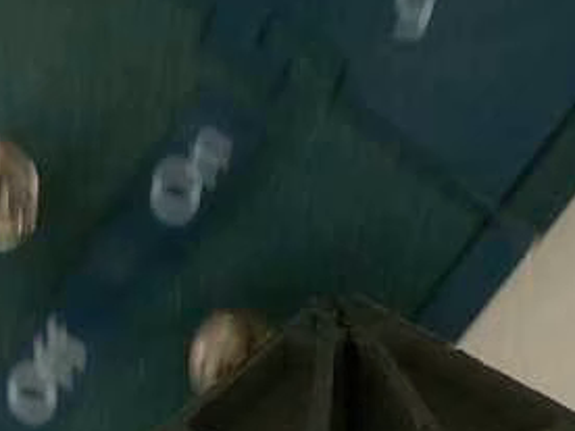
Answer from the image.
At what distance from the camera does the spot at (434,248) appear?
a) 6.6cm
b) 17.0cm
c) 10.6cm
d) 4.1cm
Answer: b
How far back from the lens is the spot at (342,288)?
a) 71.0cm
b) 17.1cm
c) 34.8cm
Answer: b
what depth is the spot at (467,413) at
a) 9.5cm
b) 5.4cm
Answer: a
